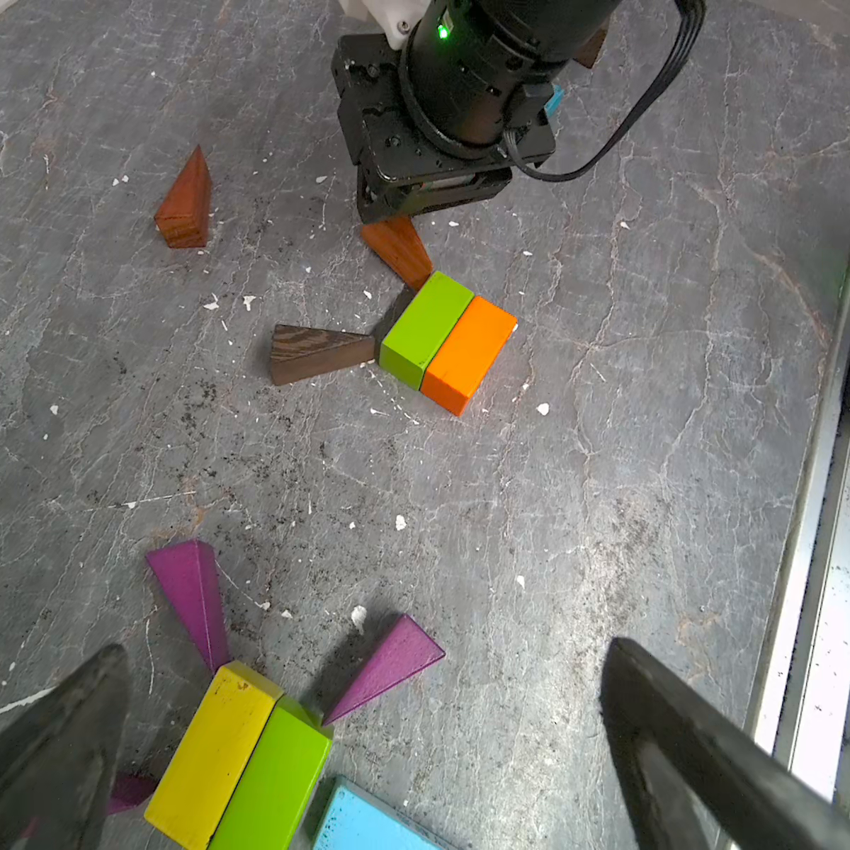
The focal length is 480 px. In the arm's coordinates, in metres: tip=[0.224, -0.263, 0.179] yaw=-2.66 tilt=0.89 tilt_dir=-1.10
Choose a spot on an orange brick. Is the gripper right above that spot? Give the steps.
Orange brick: at (469, 353)
Where the gripper would land: (364, 649)
Error right in the image ≈ 0.062 m
Error up in the image ≈ 0.146 m
Image right, in the arm's axes = (cos(yaw), sin(yaw)) = (cos(-2.66), sin(-2.66)) = (-0.886, -0.463)
Image up, in the arm's axes = (-sin(yaw), cos(yaw)) = (0.463, -0.886)
Move = error right · image right + error up · image up = 0.062 · (-0.886, -0.463) + 0.146 · (0.463, -0.886) = (0.013, -0.158) m
Goal = tip + move = (0.224, -0.263) + (0.013, -0.158) = (0.237, -0.421) m
Length of the move = √(0.013² + (-0.158)²) = 0.159 m
Lined up (within 0.02 m)? 0.159 ≥ 0.02, so no
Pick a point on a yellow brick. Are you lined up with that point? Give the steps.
Yellow brick: at (216, 749)
Where the gripper would land: (364, 649)
Error right in the image ≈ -0.065 m
Error up in the image ≈ -0.035 m
Image right, in the arm's axes = (cos(yaw), sin(yaw)) = (cos(-2.66), sin(-2.66)) = (-0.886, -0.463)
Image up, in the arm's axes = (-sin(yaw), cos(yaw)) = (0.463, -0.886)
Move = error right · image right + error up · image up = -0.065 · (-0.886, -0.463) + (-0.035) · (0.463, -0.886) = (0.041, 0.061) m
Goal = tip + move = (0.224, -0.263) + (0.041, 0.061) = (0.265, -0.202) m
Length of the move = √(0.041² + 0.061²) = 0.073 m
Lined up (within 0.02 m)? 0.073 ≥ 0.02, so no
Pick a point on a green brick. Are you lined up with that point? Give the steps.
Green brick: at (278, 780)
Where the gripper would land: (364, 649)
Error right in the image ≈ -0.037 m
Error up in the image ≈ -0.046 m
Image right, in the arm's axes = (cos(yaw), sin(yaw)) = (cos(-2.66), sin(-2.66)) = (-0.886, -0.463)
Image up, in the arm's axes = (-sin(yaw), cos(yaw)) = (0.463, -0.886)
Move = error right · image right + error up · image up = -0.037 · (-0.886, -0.463) + (-0.046) · (0.463, -0.886) = (0.011, 0.058) m
Goal = tip + move = (0.224, -0.263) + (0.011, 0.058) = (0.235, -0.205) m
Length of the move = √(0.011² + 0.058²) = 0.059 m
Lined up (within 0.02 m)? 0.059 ≥ 0.02, so no
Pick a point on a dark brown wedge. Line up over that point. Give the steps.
Dark brown wedge: at (317, 353)
Where the gripper would land: (364, 649)
Error right in the image ≈ -0.026 m
Error up in the image ≈ 0.147 m
Image right, in the arm's axes = (cos(yaw), sin(yaw)) = (cos(-2.66), sin(-2.66)) = (-0.886, -0.463)
Image up, in the arm's axes = (-sin(yaw), cos(yaw)) = (0.463, -0.886)
Move = error right · image right + error up · image up = -0.026 · (-0.886, -0.463) + 0.147 · (0.463, -0.886) = (0.091, -0.118) m
Goal = tip + move = (0.224, -0.263) + (0.091, -0.118) = (0.315, -0.381) m
Length of the move = √(0.091² + (-0.118)²) = 0.149 m
Lined up already (within 0.02 m)? 0.149 ≥ 0.02, so no
